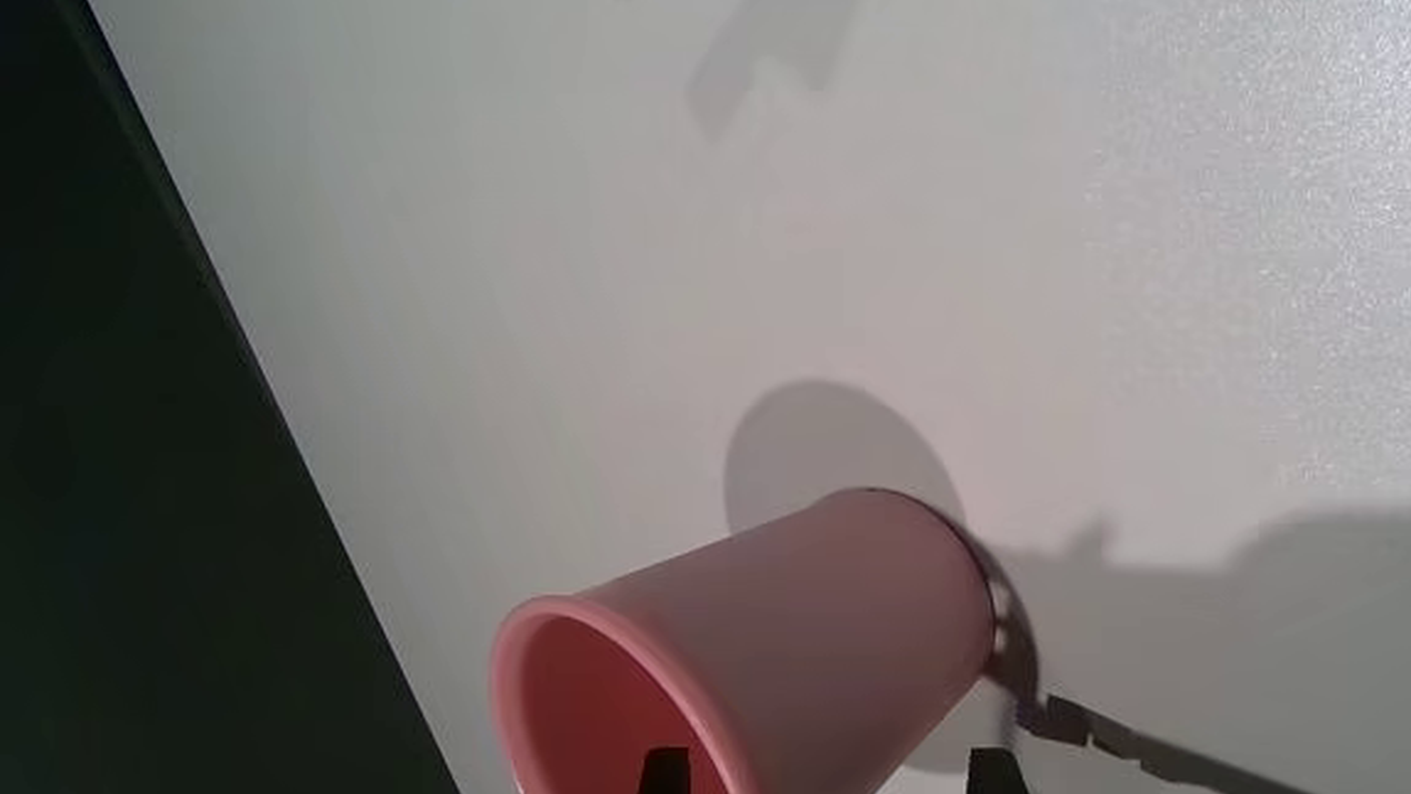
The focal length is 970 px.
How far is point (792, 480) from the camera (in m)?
0.23
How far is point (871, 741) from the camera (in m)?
0.16
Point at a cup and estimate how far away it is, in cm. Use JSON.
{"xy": [750, 684], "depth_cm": 14.4}
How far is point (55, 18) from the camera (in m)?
0.93
